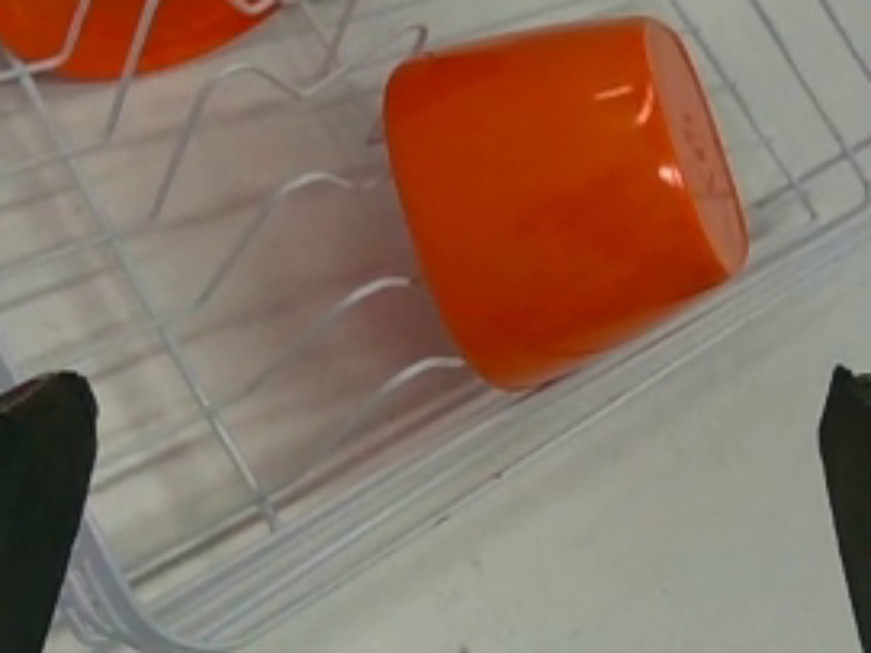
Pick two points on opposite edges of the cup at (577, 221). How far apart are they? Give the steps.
Physical span ≈ 9.5 cm
Opposite edges: (516, 38), (619, 346)
Span in the image = √((619 − 516)² + (346 − 38)²) = 325 px
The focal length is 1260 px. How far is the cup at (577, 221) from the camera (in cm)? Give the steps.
Distance from the camera = focal length × physical span / span in the image = 1260 × 9.5 / 325 = 36.8 cm
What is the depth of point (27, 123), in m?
0.400
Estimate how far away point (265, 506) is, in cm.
38.6
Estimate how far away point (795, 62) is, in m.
0.637
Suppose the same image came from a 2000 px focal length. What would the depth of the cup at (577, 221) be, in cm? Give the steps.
Distance from the camera = focal length × physical span / span in the image = 2000 × 9.5 / 325 = 58.5 cm
